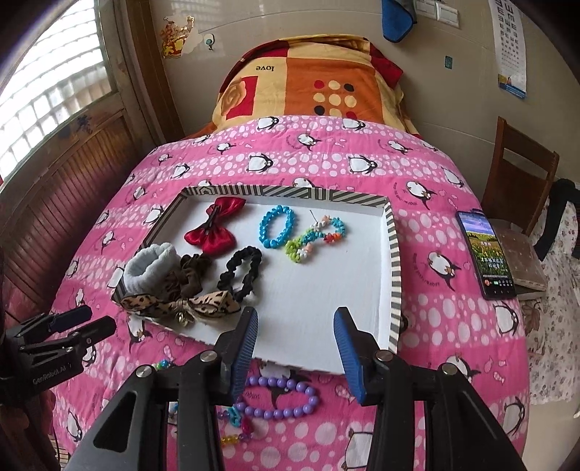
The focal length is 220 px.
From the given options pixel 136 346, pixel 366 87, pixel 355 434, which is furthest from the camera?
pixel 366 87

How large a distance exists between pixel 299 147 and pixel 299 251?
26.3cm

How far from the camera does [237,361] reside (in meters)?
0.08

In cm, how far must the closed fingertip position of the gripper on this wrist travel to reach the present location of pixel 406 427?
9.3

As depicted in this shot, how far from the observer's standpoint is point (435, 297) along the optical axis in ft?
0.73

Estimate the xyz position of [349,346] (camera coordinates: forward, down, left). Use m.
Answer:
(0.086, 0.037, -0.024)

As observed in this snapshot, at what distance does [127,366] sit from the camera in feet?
0.66

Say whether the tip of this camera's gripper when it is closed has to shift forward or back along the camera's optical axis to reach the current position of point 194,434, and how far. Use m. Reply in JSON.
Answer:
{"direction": "back", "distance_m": 0.088}

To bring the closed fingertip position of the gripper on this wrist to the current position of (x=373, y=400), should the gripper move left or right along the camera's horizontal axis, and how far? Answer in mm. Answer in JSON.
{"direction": "right", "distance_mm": 27}

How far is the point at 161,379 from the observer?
0.07m

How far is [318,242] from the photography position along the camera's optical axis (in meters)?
0.29

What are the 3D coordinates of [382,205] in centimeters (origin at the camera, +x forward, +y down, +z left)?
(28.8, -7.3, -12.5)

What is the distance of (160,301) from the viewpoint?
0.714 ft

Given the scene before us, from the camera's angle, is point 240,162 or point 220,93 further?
point 220,93

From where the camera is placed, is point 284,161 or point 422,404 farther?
point 284,161

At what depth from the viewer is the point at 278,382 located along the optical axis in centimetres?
18.5

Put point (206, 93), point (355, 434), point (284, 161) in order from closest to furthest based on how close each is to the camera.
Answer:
point (355, 434) → point (284, 161) → point (206, 93)

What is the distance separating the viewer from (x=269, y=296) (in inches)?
9.73

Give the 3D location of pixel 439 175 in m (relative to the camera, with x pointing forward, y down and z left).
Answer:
(0.335, -0.154, -0.277)

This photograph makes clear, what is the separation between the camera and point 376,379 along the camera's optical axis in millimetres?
69

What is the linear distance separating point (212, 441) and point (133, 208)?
502 millimetres

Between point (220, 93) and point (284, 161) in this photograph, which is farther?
point (220, 93)

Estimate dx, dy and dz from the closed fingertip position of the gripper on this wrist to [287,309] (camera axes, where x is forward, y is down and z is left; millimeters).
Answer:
(107, 19, 7)

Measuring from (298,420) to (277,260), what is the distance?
184 mm

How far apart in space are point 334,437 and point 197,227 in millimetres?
333

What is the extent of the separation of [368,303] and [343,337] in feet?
0.48

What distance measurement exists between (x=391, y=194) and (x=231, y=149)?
1.155 ft
